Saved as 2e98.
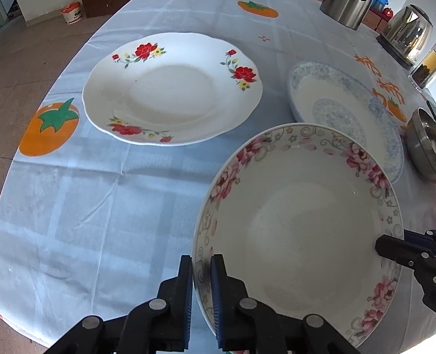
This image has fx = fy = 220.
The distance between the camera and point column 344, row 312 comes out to 127 millimeters.
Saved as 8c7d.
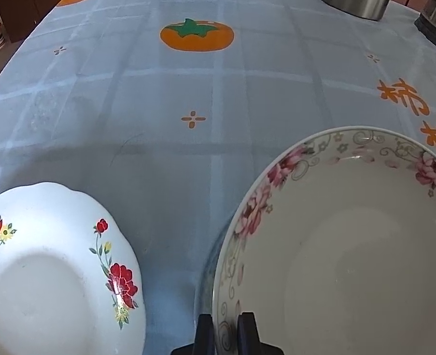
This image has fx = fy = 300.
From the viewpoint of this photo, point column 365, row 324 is 133 millimeters away.
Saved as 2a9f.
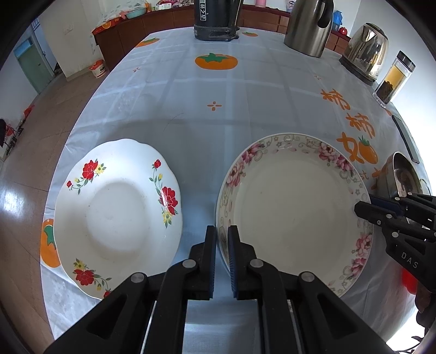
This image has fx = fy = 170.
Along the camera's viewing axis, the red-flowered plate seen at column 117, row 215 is 163 millimeters out.
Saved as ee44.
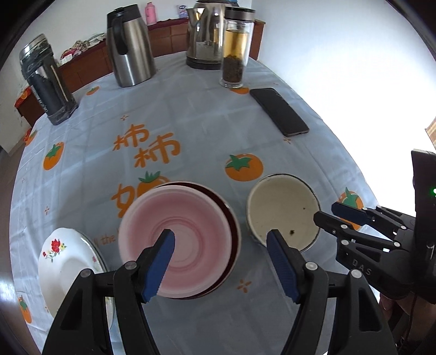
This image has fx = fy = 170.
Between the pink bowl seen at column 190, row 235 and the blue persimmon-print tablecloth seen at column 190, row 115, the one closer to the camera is the pink bowl.
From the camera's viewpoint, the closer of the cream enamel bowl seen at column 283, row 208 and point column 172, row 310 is point column 172, row 310.
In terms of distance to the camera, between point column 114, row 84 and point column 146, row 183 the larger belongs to point column 114, row 84.
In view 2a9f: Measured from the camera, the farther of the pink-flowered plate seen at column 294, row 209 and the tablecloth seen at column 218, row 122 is the tablecloth.
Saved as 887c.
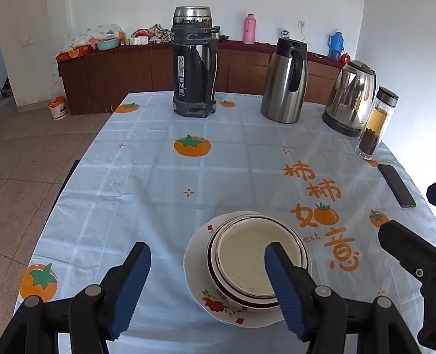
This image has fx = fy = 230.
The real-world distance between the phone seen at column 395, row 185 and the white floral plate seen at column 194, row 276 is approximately 582 millimeters.
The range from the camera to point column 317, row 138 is 621 millimeters.
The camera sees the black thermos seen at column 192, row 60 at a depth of 543 millimeters.
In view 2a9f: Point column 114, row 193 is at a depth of 171 millimeters.
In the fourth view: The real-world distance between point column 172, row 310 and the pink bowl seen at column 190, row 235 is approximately 112 millimeters.
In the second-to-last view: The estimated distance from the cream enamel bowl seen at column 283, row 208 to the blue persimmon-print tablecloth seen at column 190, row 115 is 250 millimeters.
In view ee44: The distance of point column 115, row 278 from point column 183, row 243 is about 137 millimeters.
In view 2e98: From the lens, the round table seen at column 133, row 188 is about 173 millimeters away.
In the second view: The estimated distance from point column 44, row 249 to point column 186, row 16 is 350 millimeters.
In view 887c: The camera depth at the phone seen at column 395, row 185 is 483 millimeters.
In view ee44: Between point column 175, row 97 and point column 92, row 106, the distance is 269 millimeters.
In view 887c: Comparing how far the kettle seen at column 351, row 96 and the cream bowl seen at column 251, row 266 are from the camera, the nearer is the cream bowl.
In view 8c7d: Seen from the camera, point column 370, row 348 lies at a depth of 127 millimeters.
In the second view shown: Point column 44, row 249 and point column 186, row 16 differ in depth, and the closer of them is point column 44, row 249.
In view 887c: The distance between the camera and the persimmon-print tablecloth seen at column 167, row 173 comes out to 467 millimeters.
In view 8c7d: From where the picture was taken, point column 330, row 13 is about 427 millimeters away.
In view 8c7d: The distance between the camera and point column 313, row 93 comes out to 288 millimeters.
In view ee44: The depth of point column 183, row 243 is 195 millimeters.
